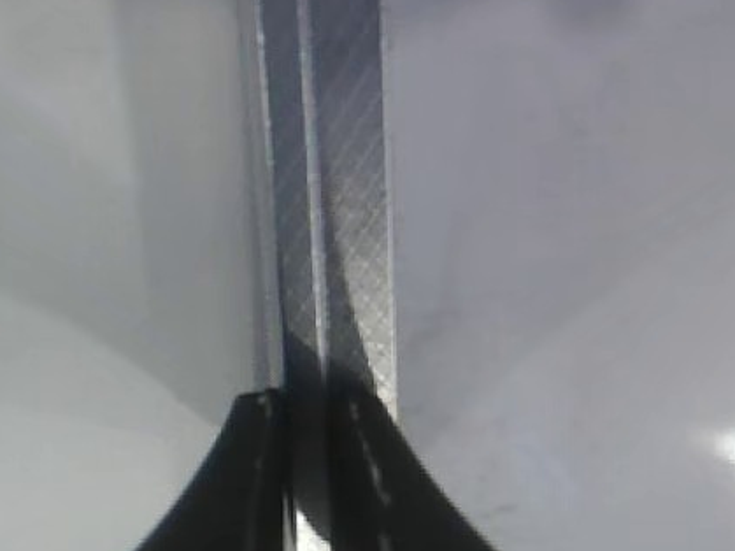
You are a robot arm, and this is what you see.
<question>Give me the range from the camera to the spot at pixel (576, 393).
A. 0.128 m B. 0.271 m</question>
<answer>A</answer>
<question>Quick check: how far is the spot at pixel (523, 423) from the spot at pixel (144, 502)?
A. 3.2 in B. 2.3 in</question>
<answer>B</answer>
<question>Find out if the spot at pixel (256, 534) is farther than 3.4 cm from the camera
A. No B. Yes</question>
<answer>B</answer>
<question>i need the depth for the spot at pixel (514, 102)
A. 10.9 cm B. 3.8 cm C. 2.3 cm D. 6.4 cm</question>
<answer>A</answer>
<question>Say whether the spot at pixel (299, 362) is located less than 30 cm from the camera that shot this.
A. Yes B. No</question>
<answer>A</answer>
